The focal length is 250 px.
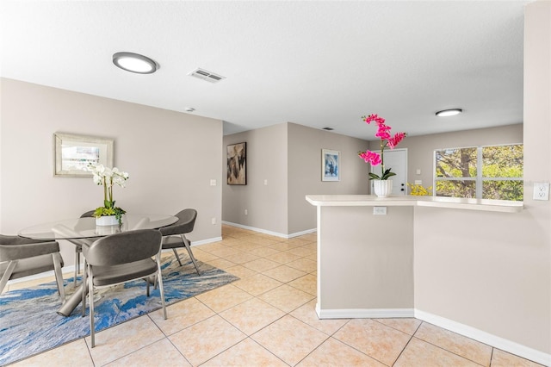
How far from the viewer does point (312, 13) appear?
5.58ft

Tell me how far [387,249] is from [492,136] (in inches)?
203

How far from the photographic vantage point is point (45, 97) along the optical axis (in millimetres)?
3023

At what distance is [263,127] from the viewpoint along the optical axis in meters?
5.47

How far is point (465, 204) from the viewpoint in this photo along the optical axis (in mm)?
1724

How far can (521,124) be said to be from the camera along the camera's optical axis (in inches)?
199

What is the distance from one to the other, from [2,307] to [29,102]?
7.18 ft

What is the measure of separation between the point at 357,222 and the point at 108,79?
10.1ft

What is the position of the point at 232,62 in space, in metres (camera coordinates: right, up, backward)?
(-0.42, 1.16, -2.41)

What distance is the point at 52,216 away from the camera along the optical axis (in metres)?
3.09

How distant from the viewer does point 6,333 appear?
1909 millimetres

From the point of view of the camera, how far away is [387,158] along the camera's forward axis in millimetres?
7023

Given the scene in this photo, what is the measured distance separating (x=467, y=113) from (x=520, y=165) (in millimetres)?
2084

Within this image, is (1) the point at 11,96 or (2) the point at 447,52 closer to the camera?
(2) the point at 447,52

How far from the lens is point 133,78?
2.83 meters

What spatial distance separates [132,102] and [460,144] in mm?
6670

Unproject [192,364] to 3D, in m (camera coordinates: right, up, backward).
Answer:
(-0.53, -1.16, -1.61)

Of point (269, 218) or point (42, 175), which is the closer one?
point (42, 175)

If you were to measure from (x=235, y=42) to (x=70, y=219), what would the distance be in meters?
2.77

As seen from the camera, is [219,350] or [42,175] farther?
[42,175]

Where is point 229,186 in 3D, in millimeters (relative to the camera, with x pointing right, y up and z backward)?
(-1163, -76, -6359)

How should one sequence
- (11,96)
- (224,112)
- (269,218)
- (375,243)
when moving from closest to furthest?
(375,243), (11,96), (224,112), (269,218)

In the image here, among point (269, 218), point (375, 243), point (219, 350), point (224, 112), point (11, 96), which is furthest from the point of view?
point (269, 218)
